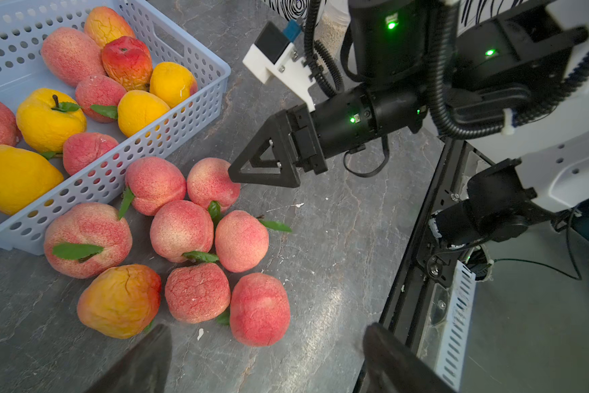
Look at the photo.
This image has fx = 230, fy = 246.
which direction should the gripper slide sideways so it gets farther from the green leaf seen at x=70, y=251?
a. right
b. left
a
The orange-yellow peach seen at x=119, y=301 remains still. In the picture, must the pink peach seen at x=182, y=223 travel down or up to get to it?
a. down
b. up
a
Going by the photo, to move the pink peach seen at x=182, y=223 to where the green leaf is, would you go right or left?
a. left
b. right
a
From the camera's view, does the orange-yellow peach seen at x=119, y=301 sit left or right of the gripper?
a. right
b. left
b
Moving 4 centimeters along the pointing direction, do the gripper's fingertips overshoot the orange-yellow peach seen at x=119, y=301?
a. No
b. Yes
a
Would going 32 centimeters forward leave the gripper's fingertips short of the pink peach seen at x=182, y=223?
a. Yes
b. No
b
